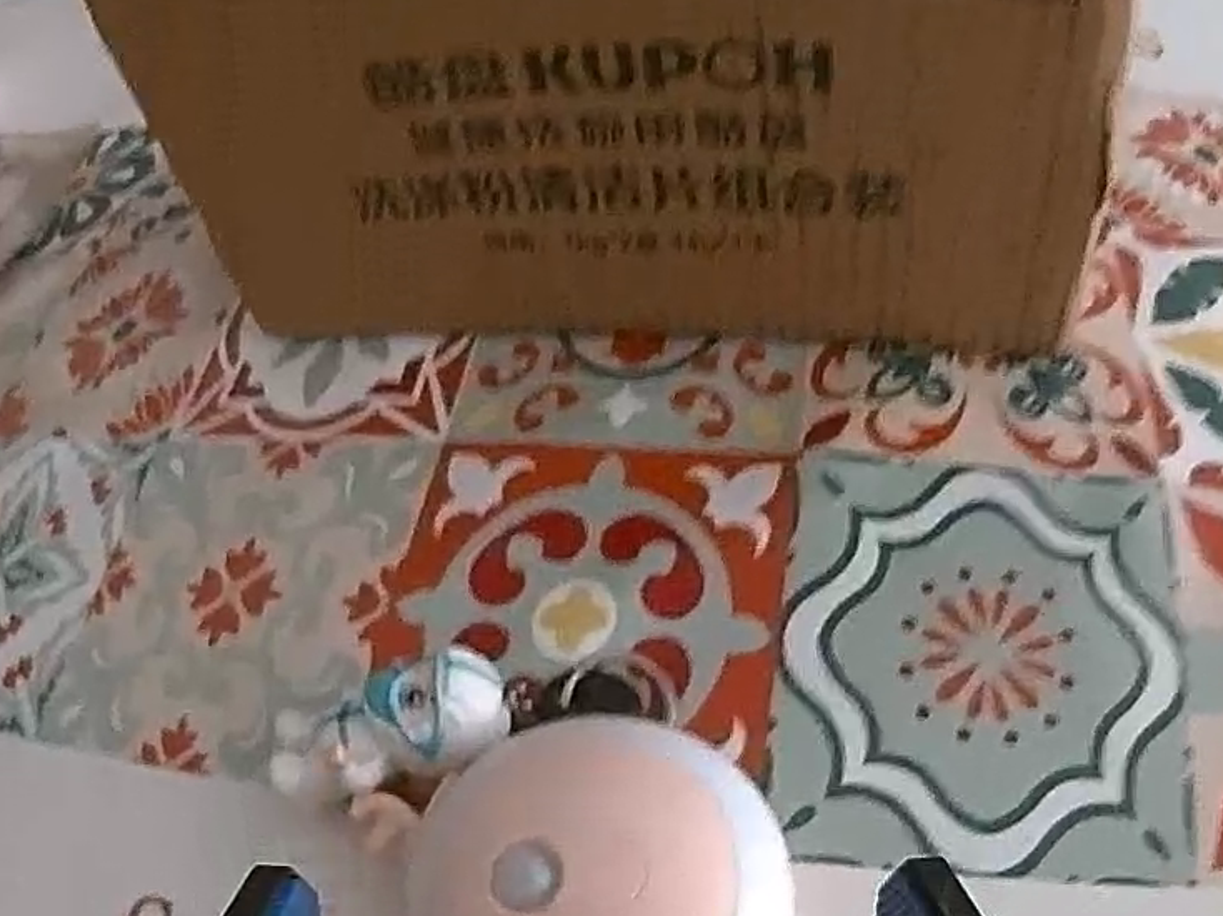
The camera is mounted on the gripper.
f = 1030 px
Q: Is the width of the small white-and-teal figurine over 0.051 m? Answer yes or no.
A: no
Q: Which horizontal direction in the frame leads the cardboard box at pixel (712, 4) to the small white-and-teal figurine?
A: left
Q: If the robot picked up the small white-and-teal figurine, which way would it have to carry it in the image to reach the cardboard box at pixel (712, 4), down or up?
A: up
